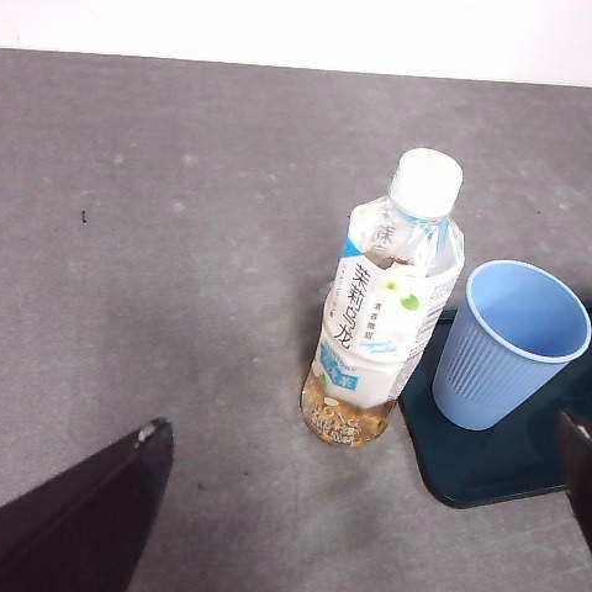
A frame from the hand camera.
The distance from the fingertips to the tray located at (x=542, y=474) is thirty-one centimetres.
